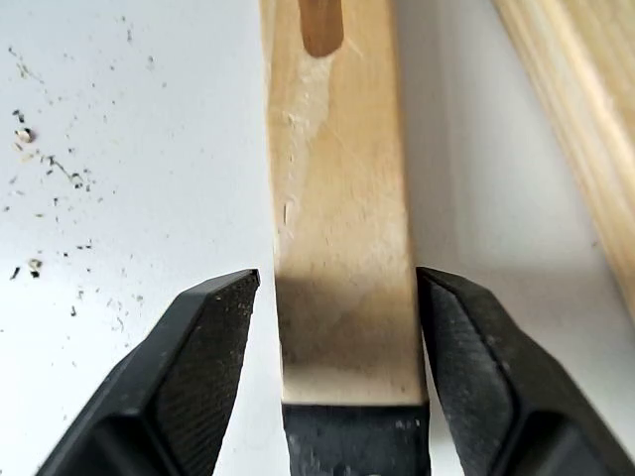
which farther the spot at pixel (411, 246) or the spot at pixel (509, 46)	the spot at pixel (509, 46)
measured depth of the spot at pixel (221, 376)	7.3 centimeters
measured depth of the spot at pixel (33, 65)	12.1 centimeters
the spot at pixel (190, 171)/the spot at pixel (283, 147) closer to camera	the spot at pixel (283, 147)
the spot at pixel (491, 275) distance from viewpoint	10.5 centimeters
